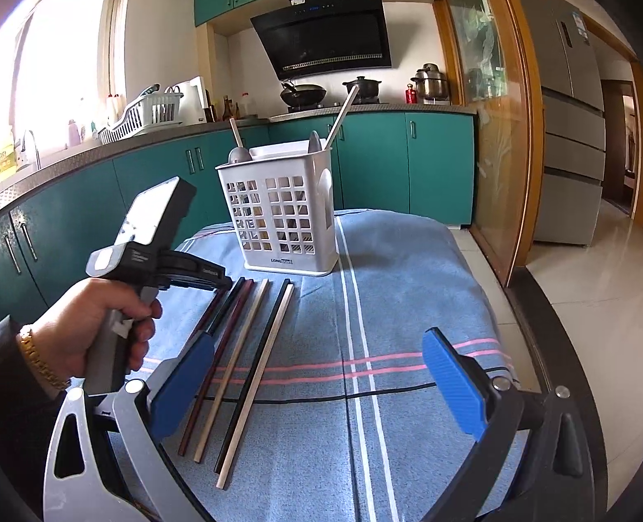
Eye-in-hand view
1. What's the 3D distance point x=448, y=375 to the chopsticks near x=259, y=358? Reply in plain English.
That's roughly 18.3cm.
2. How far back is point x=226, y=76 relative to point x=448, y=375, as seen by the camera? Reply in plain English.
About 149.2cm further away.
3. How much is the distance from point x=502, y=280 to point x=336, y=225? Reply in plain English.
It's about 96.7cm.
4. Is the separation between point x=336, y=225 and the camera under 84cm?
yes
5. Estimate the distance from the camera to point x=331, y=250. Reply in plain English.
Somewhere near 33.8cm.
